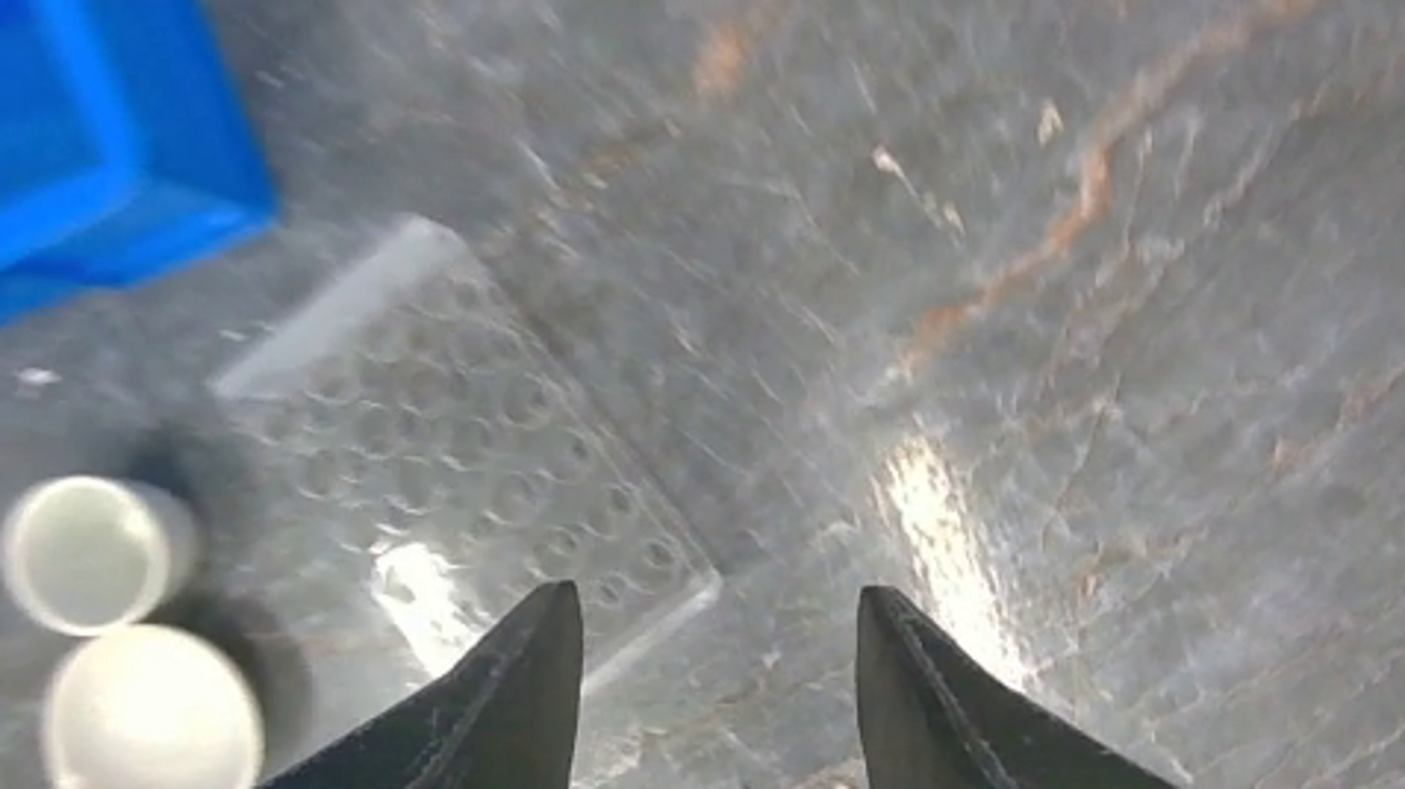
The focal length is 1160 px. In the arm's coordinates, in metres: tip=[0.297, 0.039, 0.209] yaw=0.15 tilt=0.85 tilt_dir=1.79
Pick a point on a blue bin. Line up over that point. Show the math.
Blue bin: pixel (19, 125)
Spot straight below the gripper: (772, 505)
Error right in the image ≈ -0.226 m
Error up in the image ≈ 0.117 m
Image right, in the arm's axes = (cos(yaw), sin(yaw)) = (cos(0.15), sin(0.15)) = (0.989, 0.149)
Image up, in the arm's axes = (-sin(yaw), cos(yaw)) = (-0.149, 0.989)
Move = error right · image right + error up · image up = -0.226 · (0.989, 0.149) + 0.117 · (-0.149, 0.989) = (-0.241, 0.082) m
Goal = tip + move = (0.297, 0.039) + (-0.241, 0.082) = (0.056, 0.121) m
Distance to move = √((-0.241)² + 0.082²) = 0.255 m
Lined up before the move (within 0.02 m)? 0.255 ≥ 0.02, so no
